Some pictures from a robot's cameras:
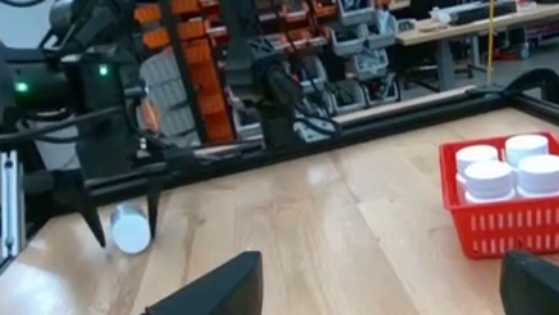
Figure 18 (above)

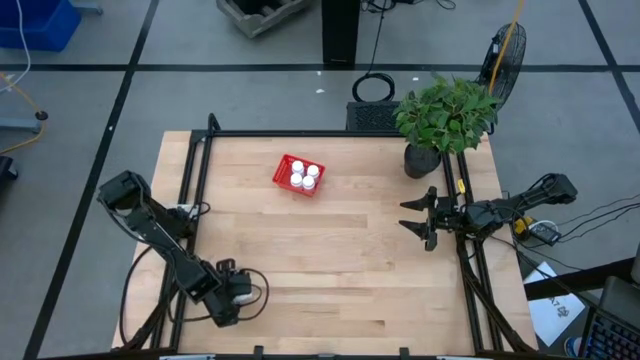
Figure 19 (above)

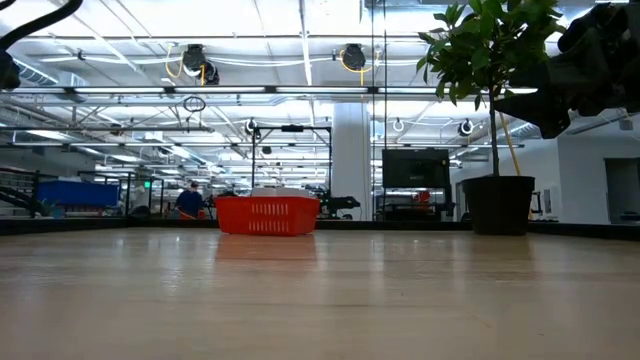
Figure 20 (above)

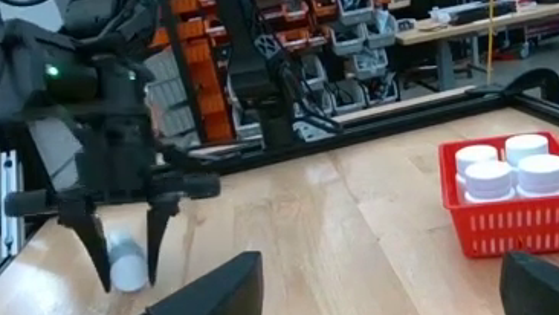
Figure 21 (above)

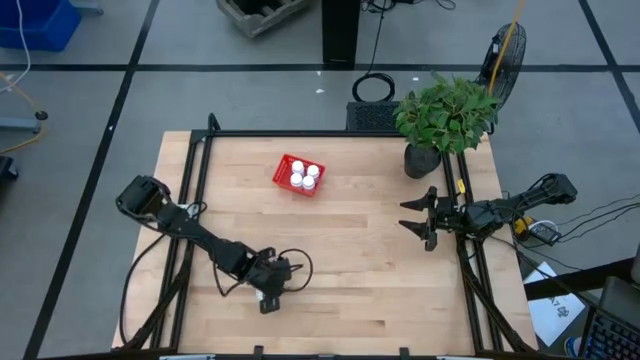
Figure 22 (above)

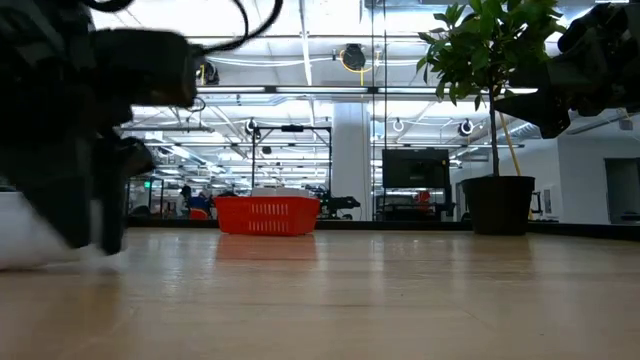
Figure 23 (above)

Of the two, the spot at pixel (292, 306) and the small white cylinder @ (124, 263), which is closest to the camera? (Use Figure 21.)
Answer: the spot at pixel (292, 306)
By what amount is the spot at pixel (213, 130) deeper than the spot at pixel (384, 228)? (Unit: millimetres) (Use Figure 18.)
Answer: ~2344 millimetres
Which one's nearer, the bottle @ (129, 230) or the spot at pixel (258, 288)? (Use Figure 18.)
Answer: the spot at pixel (258, 288)
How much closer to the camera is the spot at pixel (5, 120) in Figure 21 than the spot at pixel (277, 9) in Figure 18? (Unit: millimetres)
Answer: 1877 millimetres
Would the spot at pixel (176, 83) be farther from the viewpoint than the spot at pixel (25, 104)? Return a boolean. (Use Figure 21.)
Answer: true
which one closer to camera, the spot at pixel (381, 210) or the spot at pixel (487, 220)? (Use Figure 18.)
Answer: the spot at pixel (487, 220)
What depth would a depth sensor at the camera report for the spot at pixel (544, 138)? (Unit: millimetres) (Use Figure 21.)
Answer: ~414 millimetres
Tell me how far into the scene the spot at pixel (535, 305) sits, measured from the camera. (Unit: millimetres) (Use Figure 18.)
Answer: ~84 millimetres
